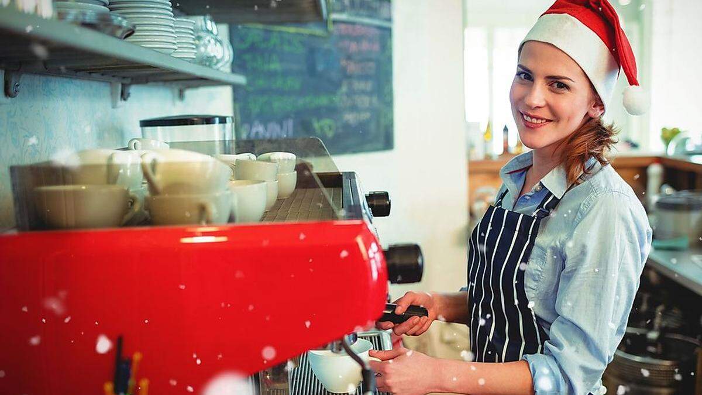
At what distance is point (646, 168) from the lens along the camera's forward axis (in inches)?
135

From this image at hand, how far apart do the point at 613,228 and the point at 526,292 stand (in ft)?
0.70

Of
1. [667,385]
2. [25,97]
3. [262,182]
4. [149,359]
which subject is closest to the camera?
[149,359]

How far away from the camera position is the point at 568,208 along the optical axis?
3.68ft

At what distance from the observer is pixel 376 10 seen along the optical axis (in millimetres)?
2953

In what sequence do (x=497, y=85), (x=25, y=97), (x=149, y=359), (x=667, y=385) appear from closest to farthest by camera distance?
(x=149, y=359) → (x=25, y=97) → (x=667, y=385) → (x=497, y=85)

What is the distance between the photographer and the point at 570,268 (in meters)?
1.06

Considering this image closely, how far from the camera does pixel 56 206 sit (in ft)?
2.18

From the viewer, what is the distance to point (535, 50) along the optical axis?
3.96ft

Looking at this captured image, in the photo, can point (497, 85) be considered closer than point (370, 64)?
No

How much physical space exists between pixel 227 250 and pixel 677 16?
440 cm

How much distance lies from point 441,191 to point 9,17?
270 centimetres

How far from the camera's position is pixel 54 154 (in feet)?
3.63

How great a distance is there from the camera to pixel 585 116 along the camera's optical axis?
49.0 inches

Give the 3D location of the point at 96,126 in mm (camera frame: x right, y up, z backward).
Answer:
(-544, 153, -1294)

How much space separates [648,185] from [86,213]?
11.1 ft

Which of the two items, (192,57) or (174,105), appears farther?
(174,105)

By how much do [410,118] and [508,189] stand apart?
5.41 feet

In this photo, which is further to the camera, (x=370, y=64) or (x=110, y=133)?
(x=370, y=64)

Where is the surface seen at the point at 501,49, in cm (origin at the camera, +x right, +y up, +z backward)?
(124, 122, -500)

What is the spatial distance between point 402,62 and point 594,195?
2041 mm

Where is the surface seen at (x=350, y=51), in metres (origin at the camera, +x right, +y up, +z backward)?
(0.00, 0.70, -2.90)

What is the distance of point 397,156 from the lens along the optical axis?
3066 mm
